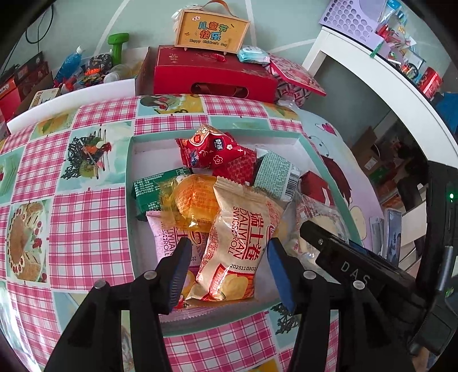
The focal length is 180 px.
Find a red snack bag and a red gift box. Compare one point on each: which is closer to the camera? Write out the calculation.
Red snack bag: at (210, 147), depth ≈ 19.6 cm
Red gift box: at (194, 71), depth ≈ 32.7 cm
Comparison: 19.6 < 32.7
Closer to the camera: red snack bag
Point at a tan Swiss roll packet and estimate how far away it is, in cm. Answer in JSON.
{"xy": [247, 220], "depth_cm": 11.2}
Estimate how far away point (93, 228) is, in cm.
15.7
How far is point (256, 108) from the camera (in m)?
0.322
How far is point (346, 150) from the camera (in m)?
0.380
